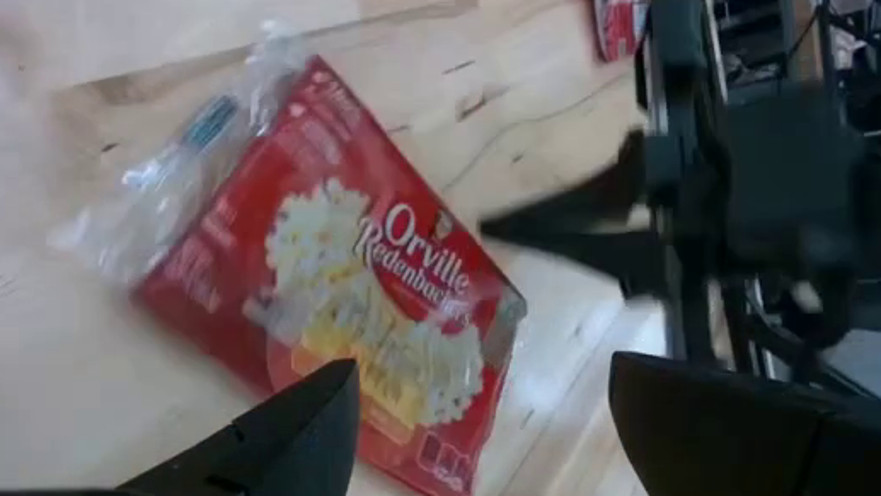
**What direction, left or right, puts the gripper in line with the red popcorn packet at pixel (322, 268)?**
Left

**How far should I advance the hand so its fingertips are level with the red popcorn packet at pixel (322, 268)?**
Around 9.6cm

